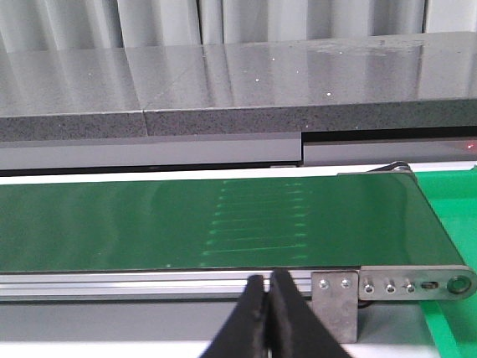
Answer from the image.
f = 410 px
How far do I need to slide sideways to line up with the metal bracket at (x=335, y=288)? Something like 4.7 cm right.
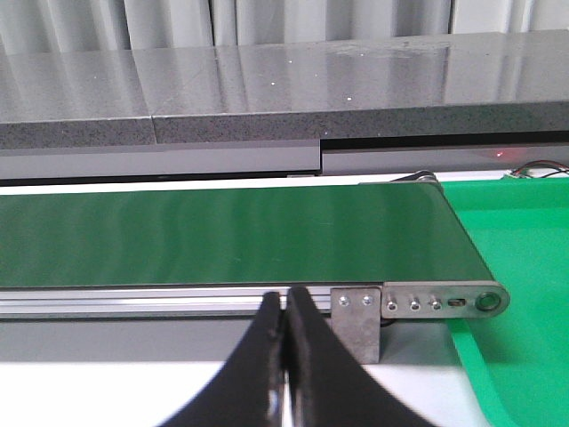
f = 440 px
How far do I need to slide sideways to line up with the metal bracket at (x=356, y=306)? Something like 4.7 cm right.
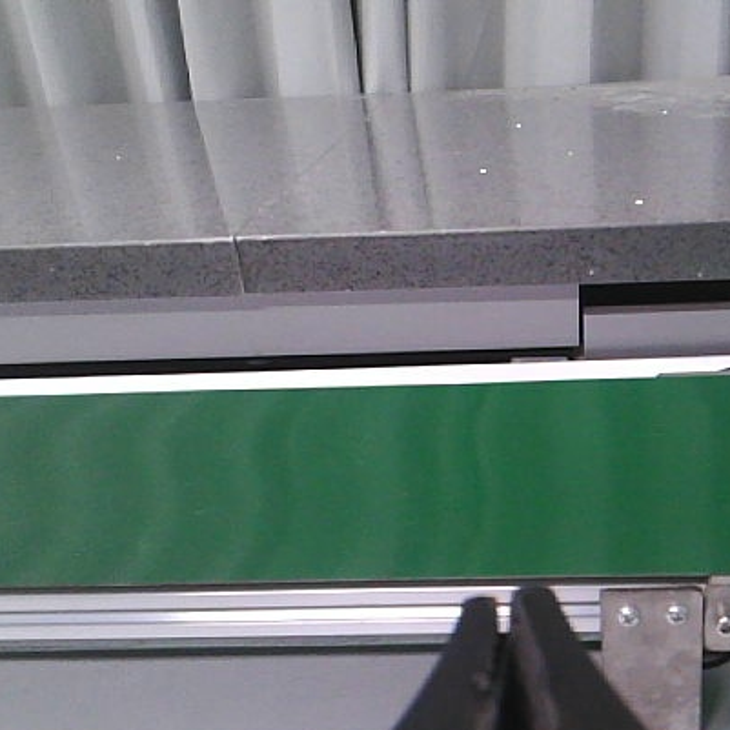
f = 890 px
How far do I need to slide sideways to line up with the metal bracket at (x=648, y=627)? Something like 4.5 cm right.
